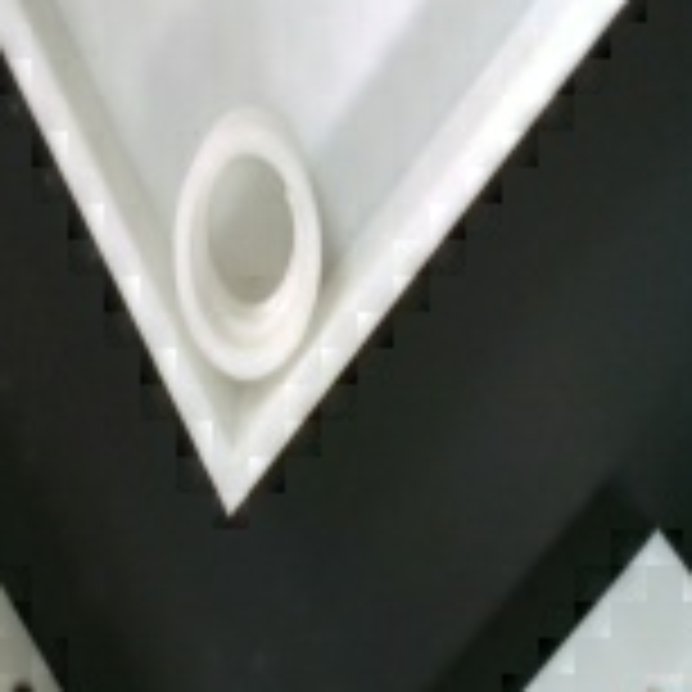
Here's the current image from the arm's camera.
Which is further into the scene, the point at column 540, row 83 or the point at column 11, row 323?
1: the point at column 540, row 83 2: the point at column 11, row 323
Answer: 2
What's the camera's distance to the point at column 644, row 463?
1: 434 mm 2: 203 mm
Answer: 2
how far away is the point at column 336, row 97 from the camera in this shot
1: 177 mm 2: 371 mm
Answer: 1
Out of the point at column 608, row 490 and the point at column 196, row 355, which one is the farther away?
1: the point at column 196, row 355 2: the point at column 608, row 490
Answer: 2
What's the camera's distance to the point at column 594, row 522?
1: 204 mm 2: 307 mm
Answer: 1
